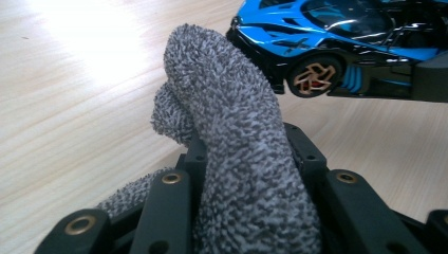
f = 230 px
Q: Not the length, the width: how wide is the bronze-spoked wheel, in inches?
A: about 0.8 in
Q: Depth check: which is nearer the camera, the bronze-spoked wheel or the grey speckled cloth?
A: the grey speckled cloth
